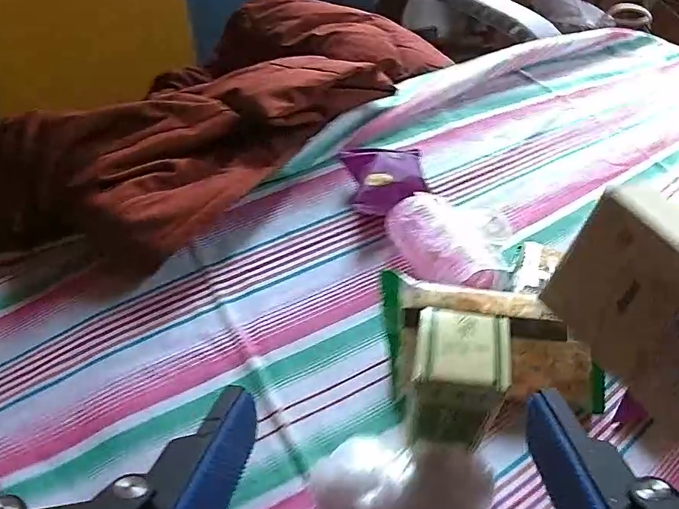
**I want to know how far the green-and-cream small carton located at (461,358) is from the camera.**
150 mm

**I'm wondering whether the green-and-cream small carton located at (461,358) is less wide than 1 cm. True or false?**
false

